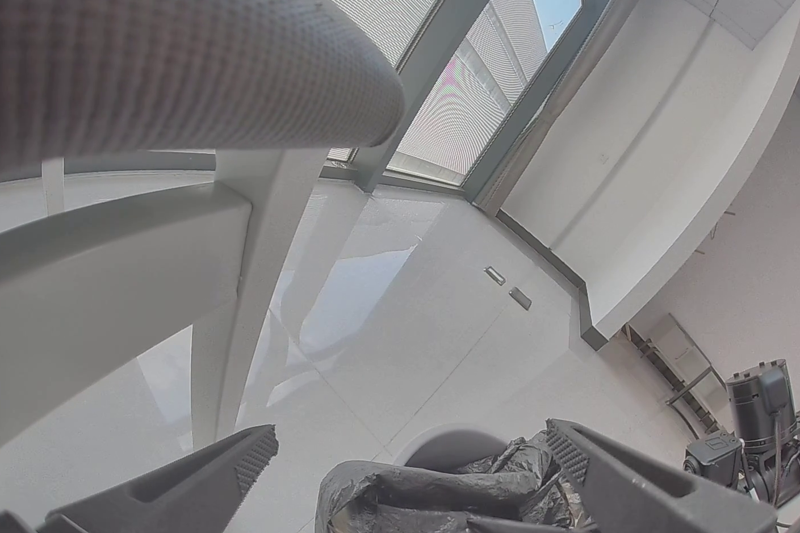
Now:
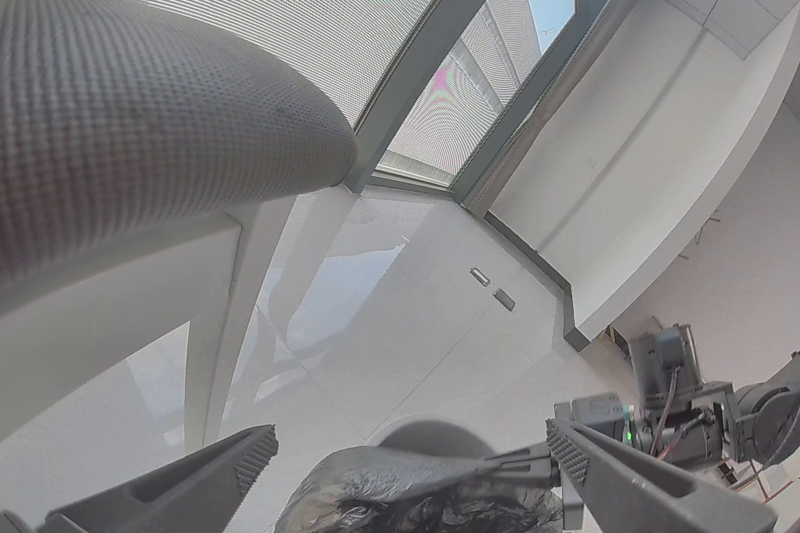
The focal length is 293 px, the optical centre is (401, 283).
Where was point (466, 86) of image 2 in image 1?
[473, 85]
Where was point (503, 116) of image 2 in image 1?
[512, 114]
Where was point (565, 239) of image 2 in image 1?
[578, 236]
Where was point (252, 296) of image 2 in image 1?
[265, 293]
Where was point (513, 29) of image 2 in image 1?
[519, 26]
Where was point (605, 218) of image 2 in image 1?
[618, 214]
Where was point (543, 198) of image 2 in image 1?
[555, 196]
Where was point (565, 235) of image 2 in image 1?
[578, 232]
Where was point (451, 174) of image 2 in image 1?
[461, 174]
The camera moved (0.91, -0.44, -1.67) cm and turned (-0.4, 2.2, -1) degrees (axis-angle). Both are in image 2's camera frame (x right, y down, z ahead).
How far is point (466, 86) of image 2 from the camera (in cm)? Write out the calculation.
In image 1: (473, 85)
Lens distortion: too large to triangulate
Depth by eye ≈ 158.5 cm
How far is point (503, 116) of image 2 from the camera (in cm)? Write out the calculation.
In image 1: (512, 114)
Lens distortion: too large to triangulate
Depth by eye ≈ 222.5 cm
